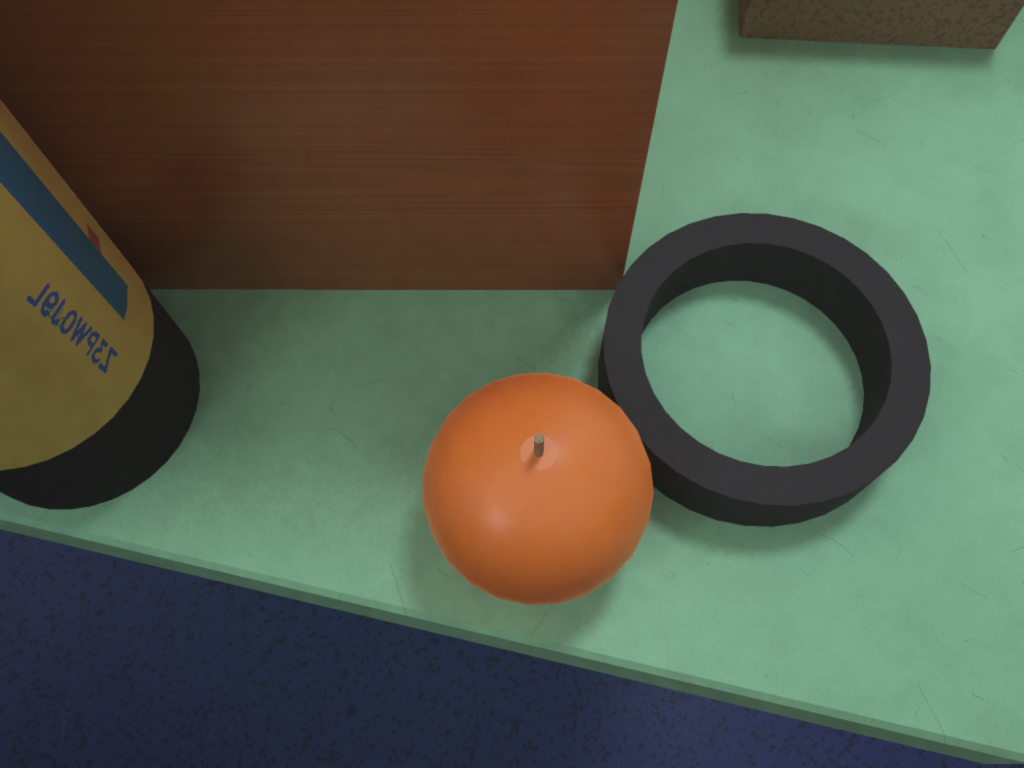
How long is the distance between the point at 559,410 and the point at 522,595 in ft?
0.16

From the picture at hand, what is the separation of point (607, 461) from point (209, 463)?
0.14 meters

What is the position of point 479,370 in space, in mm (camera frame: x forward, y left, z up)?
(294, 11, 5)

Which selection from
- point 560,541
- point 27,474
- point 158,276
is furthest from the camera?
point 158,276

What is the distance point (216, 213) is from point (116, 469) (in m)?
0.08

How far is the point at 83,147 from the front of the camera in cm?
23.7

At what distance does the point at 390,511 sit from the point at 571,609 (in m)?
0.06

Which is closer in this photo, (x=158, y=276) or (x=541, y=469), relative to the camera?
(x=541, y=469)

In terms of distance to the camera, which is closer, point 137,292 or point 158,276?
point 137,292

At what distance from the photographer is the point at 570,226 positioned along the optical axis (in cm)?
27.0

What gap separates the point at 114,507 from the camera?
0.907 ft

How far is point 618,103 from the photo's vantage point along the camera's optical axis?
22.0 centimetres

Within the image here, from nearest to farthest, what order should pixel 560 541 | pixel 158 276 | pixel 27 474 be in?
1. pixel 560 541
2. pixel 27 474
3. pixel 158 276

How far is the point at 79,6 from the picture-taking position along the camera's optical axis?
19.3 cm

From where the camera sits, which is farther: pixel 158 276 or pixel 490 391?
pixel 158 276

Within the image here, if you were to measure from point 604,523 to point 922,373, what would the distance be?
11.7 cm

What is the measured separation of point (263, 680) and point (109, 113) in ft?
3.35

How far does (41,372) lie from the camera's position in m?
0.21

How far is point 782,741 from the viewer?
108.1cm

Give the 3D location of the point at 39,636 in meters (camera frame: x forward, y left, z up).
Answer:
(1.144, 0.617, -0.330)

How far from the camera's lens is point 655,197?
12.62 inches

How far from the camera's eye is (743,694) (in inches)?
9.97

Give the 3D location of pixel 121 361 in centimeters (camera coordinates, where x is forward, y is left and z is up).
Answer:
(23.9, 10.6, 0.6)
